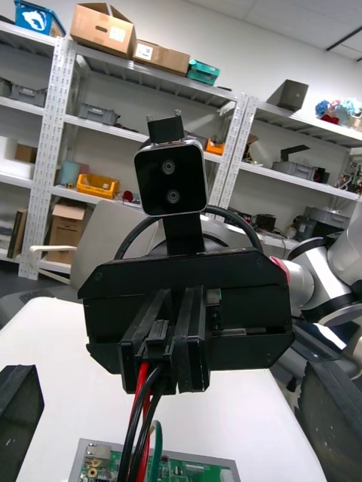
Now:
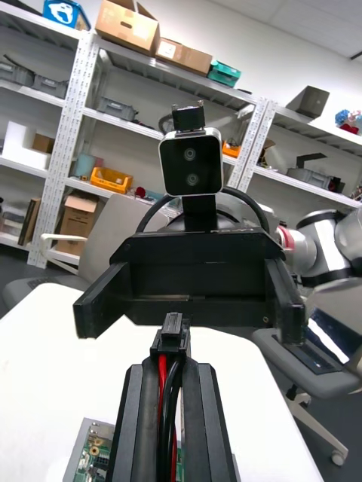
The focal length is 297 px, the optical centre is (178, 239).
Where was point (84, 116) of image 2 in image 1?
[65, 123]
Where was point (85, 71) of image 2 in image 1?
[63, 77]
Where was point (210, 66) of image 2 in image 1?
[189, 66]
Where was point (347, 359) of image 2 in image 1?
[344, 345]
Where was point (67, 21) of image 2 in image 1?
[41, 28]
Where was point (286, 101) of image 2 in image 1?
[266, 95]
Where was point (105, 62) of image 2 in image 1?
[83, 68]
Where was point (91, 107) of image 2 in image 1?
[72, 113]
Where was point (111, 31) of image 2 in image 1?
[87, 36]
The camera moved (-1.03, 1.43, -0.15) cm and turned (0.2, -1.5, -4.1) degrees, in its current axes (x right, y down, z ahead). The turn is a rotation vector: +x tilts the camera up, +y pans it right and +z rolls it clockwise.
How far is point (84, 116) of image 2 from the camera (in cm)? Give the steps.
In image 1: (65, 123)
Lens distortion: small
With the camera's turn undone = (65, 123) rotated by (-0.2, 1.5, 4.1) degrees = (82, 118)
Parallax in x = 82 - 84 = -2 px, too small to triangulate
Depth by eye ≈ 230.3 cm
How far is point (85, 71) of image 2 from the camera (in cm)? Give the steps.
In image 1: (63, 77)
Lens distortion: small
With the camera's turn undone = (63, 77) rotated by (-0.2, 1.5, 4.1) degrees = (84, 72)
Parallax in x = 84 - 85 = -1 px, too small to triangulate
Depth by eye ≈ 217.8 cm
